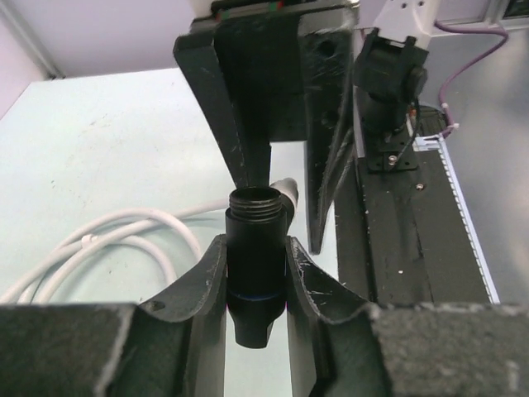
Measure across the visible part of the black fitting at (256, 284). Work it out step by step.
Physical size ≈ 6.5 cm
Edge pixels: (256, 187), (256, 347)
Size in the image = 347 − 187 = 160 px
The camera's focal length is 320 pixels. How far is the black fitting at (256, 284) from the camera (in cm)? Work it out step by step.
Depth = focal length × physical size ÷ size in the image = 320 × 6.5 ÷ 160 = 13.0 cm
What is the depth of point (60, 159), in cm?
59.4
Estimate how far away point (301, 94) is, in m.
0.179
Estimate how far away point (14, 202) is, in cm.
54.4
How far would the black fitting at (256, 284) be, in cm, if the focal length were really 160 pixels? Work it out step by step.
Depth = focal length × physical size ÷ size in the image = 160 × 6.5 ÷ 160 = 6.5 cm
